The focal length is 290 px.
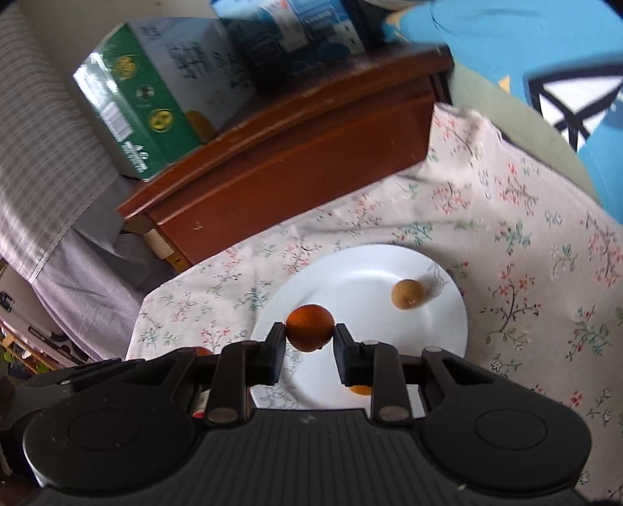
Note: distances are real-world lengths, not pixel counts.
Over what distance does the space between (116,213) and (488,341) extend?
718 millimetres

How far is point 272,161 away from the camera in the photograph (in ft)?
1.15

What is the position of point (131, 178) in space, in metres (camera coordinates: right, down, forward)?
(-0.516, -0.246, 0.717)

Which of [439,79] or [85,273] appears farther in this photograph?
[85,273]

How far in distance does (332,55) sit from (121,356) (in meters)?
0.83

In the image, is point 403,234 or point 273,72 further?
point 273,72

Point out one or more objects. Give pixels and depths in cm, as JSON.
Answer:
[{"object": "plate", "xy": [448, 338], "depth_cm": 20.4}]

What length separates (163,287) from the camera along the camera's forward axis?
0.47 metres

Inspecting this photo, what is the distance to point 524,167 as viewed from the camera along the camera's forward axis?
18.9cm

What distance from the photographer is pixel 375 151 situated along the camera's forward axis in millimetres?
350

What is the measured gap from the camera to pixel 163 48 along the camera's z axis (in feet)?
0.85

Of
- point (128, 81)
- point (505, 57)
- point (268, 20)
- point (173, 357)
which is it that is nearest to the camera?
point (173, 357)

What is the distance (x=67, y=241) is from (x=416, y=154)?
2.232 ft

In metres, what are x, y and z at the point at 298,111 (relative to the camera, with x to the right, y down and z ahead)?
(-0.010, -0.168, 0.296)

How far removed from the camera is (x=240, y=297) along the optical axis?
14.56 inches

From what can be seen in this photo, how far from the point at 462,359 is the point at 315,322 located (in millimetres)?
75

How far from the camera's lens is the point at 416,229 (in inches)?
11.85

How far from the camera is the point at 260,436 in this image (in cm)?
5.0
